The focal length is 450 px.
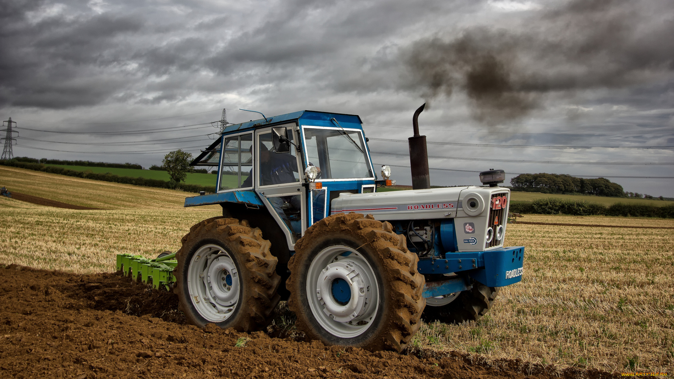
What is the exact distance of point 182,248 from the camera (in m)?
5.66

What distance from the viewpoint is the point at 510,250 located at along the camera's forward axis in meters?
4.56

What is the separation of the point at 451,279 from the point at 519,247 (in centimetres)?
81

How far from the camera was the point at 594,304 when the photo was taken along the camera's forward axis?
6477 mm

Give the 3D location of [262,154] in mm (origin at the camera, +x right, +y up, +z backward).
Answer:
(-949, 447, -5703)

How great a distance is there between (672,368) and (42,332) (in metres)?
6.15

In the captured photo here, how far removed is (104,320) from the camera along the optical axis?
5.28m

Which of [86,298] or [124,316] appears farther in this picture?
[86,298]

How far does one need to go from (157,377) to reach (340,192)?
279cm

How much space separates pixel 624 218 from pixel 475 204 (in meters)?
40.0

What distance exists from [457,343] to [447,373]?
112 centimetres

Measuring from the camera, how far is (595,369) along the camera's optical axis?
3.87 meters

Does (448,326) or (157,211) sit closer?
(448,326)

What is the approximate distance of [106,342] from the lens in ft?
14.6

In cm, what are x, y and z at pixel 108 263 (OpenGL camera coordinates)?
(-493, -159, -972)

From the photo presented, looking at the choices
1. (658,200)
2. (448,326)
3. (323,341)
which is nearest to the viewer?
(323,341)

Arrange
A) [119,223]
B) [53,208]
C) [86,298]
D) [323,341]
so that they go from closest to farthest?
[323,341], [86,298], [119,223], [53,208]

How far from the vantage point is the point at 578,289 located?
7.50m

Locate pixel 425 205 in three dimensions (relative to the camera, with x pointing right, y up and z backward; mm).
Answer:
(941, -165, -4766)

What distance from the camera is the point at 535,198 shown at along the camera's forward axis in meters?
42.0

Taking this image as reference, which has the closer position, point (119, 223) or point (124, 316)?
point (124, 316)

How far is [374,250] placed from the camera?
4016 mm

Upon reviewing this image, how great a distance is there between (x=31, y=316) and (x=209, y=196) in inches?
98.8
